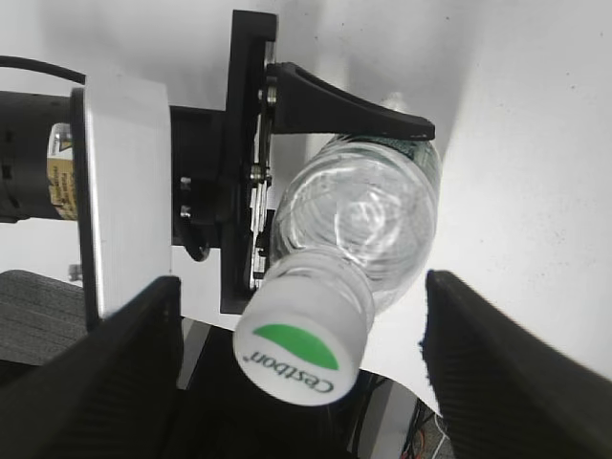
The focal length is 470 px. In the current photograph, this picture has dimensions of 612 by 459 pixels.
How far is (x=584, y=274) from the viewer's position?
262 millimetres

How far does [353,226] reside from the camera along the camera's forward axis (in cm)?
15.6

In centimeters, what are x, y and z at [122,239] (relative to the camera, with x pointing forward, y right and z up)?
(14.2, -5.6, -0.9)

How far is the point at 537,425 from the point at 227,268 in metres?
0.18

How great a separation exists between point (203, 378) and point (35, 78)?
438mm

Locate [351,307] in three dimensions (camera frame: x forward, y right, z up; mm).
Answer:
(118, 11, -24)

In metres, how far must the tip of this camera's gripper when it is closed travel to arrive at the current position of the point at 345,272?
0.02

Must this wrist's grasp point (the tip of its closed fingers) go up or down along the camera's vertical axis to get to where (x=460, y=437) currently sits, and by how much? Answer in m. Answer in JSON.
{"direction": "down", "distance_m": 0.022}

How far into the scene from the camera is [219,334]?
2.251ft

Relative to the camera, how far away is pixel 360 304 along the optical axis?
0.12 m

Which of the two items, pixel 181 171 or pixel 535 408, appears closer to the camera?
pixel 535 408

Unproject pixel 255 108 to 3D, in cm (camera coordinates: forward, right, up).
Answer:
(20.7, -2.3, 4.5)

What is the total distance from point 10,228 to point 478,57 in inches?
14.26

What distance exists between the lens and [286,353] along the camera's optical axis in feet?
0.39

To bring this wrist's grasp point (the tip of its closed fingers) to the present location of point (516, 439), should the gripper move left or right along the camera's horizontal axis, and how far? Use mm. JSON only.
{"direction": "right", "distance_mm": 33}

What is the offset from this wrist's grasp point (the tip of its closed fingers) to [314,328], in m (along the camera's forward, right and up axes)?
(-0.008, 0.003, -0.003)

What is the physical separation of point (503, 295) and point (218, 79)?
214mm

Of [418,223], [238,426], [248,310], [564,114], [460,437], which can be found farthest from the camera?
[238,426]

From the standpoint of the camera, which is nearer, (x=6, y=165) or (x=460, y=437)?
(x=460, y=437)

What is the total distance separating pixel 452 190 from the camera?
26.6 centimetres

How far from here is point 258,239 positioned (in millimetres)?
232

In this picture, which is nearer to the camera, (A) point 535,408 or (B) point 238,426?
(A) point 535,408

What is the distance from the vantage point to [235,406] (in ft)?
1.91

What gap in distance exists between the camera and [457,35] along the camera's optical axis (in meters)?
0.24

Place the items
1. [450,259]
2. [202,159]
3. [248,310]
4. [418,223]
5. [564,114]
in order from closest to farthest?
[248,310] < [418,223] < [202,159] < [564,114] < [450,259]

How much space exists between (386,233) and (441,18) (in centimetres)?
13.7
